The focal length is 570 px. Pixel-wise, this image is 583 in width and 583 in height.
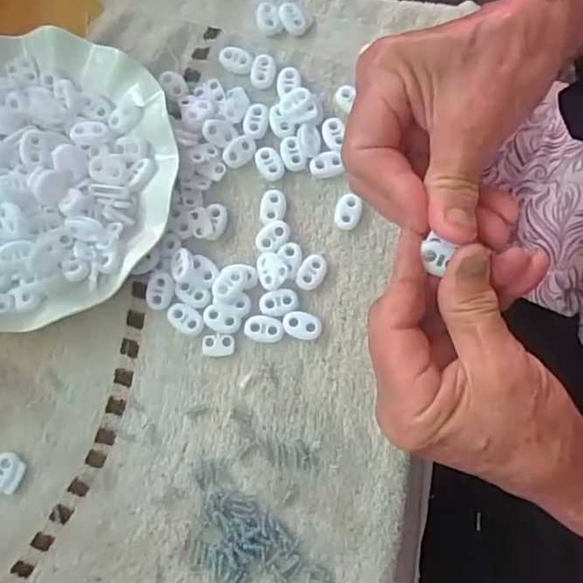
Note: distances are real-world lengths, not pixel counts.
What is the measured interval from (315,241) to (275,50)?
13.2 centimetres

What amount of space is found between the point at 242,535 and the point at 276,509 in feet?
0.07

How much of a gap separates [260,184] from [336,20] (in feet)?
0.41

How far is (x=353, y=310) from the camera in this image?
0.33 meters

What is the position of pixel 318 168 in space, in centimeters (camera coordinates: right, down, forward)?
(1.6, -7.5, 34.7)

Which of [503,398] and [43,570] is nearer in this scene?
[503,398]

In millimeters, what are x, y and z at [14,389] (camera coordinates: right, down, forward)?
(-159, 57, 324)

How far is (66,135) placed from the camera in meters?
0.34

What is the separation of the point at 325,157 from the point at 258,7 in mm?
113

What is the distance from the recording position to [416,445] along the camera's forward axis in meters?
0.24

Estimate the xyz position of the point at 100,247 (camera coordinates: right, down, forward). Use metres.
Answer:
(-0.107, -0.024, 0.316)

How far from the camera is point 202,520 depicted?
0.31 m

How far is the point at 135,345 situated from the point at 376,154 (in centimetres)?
17.8

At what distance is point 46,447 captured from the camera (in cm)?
32.0

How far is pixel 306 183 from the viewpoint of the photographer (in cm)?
35.1

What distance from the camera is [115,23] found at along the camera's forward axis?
0.38m

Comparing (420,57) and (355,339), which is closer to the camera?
(420,57)

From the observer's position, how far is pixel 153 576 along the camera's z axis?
30.6 cm

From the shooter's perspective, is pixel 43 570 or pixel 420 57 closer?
pixel 420 57

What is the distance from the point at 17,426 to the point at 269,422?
5.61 inches

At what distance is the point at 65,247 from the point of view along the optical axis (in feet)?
1.04
